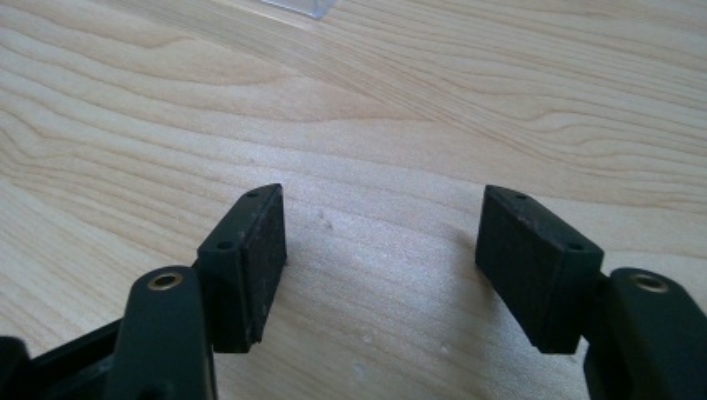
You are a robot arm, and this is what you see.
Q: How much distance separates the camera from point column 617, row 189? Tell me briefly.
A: In camera coordinates, point column 617, row 189 has a depth of 124 millimeters.
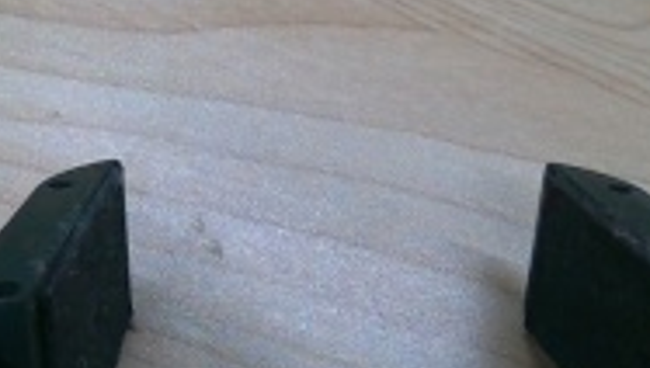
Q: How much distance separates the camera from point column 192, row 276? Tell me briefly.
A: In camera coordinates, point column 192, row 276 has a depth of 111 millimeters.
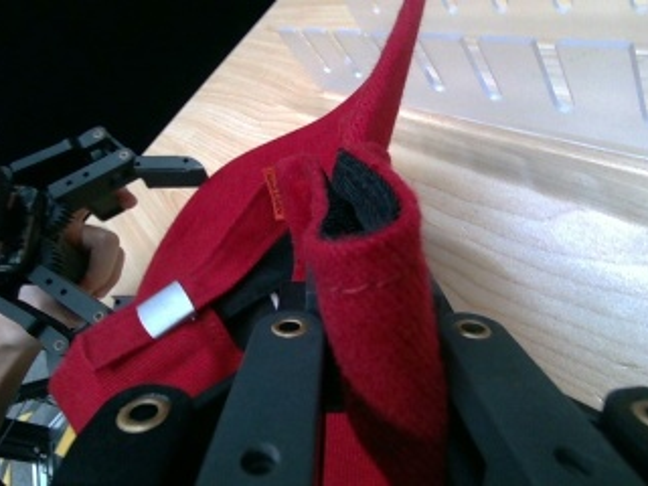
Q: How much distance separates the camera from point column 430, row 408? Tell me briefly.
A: In camera coordinates, point column 430, row 408 has a depth of 66 millimeters.
